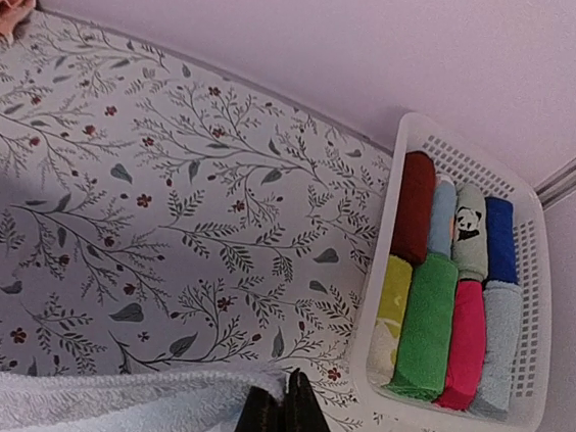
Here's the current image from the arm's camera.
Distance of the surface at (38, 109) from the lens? 36.1 centimetres
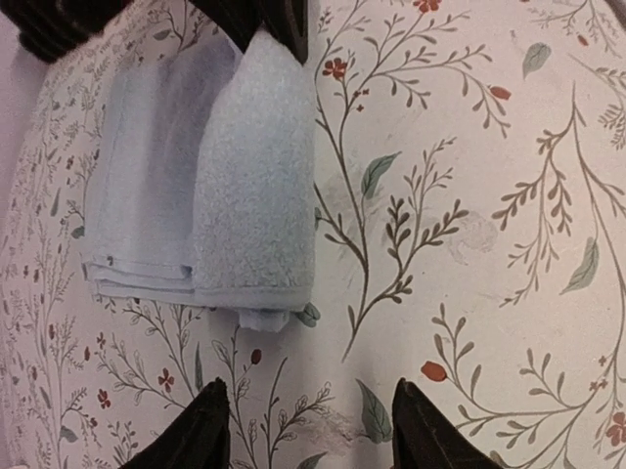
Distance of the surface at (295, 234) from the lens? 12.7 centimetres
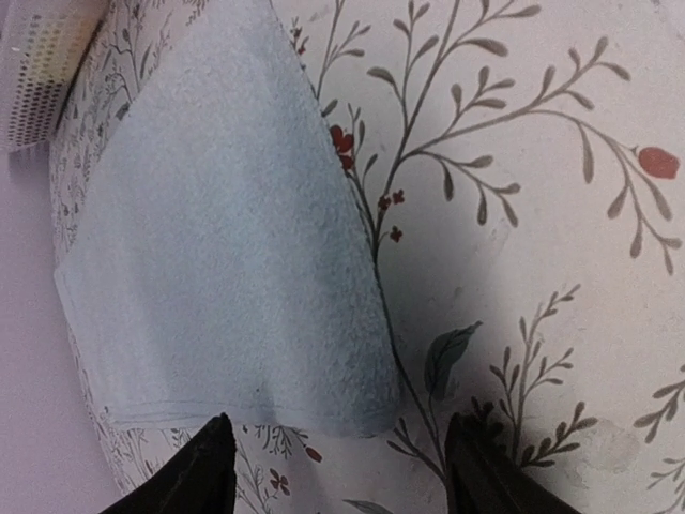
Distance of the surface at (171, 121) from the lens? 15.8 centimetres
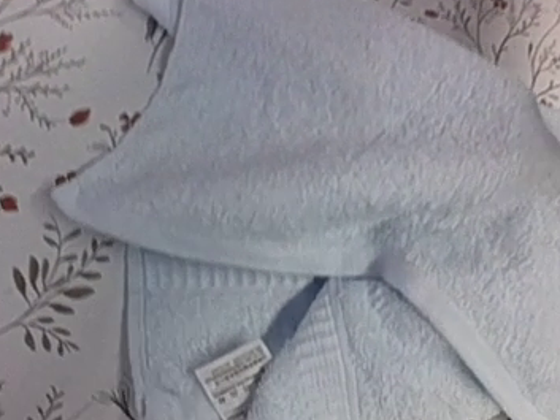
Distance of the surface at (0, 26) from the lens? 27.2 centimetres
